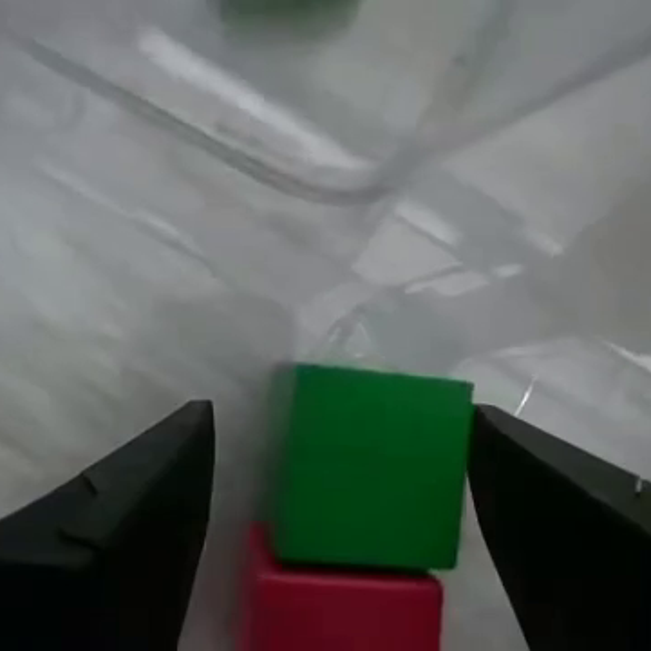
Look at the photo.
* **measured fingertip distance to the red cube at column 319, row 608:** 1.3 inches
